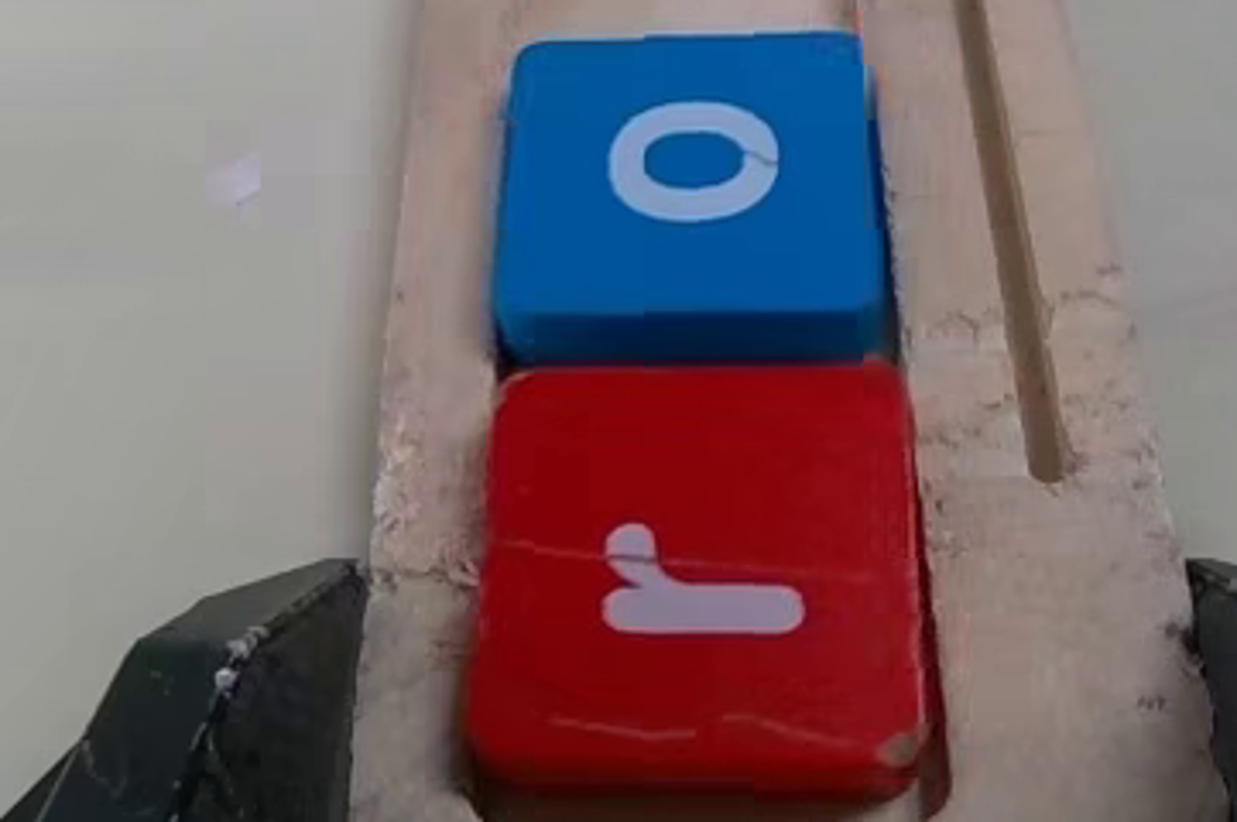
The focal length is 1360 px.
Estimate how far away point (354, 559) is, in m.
0.10
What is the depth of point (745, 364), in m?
0.11
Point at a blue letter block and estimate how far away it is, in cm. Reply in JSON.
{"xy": [687, 193], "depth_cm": 11.1}
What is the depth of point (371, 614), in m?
0.10
